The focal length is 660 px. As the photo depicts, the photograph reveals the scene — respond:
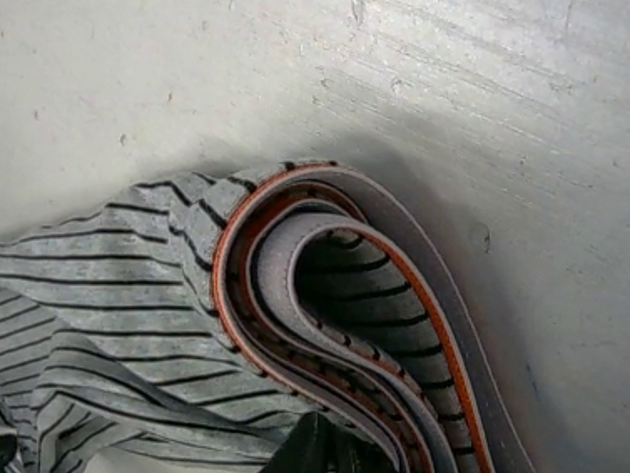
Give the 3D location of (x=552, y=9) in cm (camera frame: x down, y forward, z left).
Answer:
(-2.9, 8.6, -3.1)

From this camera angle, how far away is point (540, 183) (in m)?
0.097

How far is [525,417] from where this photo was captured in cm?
11.7

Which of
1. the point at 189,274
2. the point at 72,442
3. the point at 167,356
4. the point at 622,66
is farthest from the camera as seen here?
the point at 72,442

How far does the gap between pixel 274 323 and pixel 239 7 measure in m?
0.057

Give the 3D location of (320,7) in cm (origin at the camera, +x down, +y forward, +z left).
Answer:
(-3.7, 11.1, -0.1)

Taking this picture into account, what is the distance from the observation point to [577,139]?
0.090 meters

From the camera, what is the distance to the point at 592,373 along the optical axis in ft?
0.339

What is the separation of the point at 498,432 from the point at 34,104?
0.155 metres

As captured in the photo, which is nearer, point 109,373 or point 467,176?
point 467,176

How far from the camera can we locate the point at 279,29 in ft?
0.390

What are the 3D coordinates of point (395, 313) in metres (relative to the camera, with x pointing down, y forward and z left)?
(0.014, 0.116, -0.014)

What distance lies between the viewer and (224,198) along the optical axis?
0.119 meters

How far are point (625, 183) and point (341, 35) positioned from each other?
51mm

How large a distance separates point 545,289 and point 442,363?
2.3 centimetres

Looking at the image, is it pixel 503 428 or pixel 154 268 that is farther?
pixel 154 268

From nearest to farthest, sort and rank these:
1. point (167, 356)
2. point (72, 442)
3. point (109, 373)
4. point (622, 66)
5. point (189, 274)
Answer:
point (622, 66) < point (189, 274) < point (167, 356) < point (109, 373) < point (72, 442)

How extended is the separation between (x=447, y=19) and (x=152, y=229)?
91 mm

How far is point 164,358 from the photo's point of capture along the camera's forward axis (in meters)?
0.162

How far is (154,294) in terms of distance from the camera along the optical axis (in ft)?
0.533

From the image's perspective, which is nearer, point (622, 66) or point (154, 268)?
point (622, 66)

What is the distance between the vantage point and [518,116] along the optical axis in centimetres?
9.5

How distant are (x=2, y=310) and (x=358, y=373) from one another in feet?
0.544
